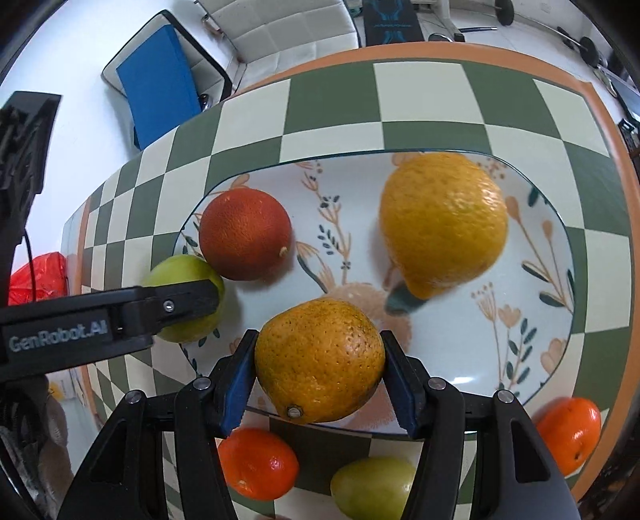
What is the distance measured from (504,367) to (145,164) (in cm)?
43.3

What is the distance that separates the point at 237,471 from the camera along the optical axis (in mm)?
121

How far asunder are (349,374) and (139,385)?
1.022 feet

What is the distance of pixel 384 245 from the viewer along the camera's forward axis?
14.2cm

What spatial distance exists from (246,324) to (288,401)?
0.10 m

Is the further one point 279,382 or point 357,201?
point 357,201

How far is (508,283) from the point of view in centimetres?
11.3

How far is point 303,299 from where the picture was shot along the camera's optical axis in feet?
0.52

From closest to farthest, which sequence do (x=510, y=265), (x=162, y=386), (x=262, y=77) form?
(x=510, y=265) < (x=162, y=386) < (x=262, y=77)

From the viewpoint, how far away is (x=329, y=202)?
15.1 centimetres

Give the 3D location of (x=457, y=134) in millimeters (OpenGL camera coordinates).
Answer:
(99, 98, -135)

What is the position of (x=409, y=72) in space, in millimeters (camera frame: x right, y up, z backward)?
(78, 169, -147)

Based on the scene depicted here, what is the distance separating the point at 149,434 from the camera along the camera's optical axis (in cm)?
5.0

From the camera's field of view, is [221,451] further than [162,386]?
No

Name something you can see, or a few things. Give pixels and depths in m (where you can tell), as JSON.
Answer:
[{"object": "red bag", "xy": [38, 275]}, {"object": "yellow-orange citrus", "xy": [319, 367], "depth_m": 0.078}, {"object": "blue-seated chair", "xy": [160, 87], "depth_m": 0.512}, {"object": "yellow lemon", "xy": [441, 222], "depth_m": 0.081}, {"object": "green apple", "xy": [372, 486]}]

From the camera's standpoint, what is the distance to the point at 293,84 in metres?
0.18

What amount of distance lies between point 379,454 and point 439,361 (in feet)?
0.28

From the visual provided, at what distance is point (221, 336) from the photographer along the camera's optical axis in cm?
17.4
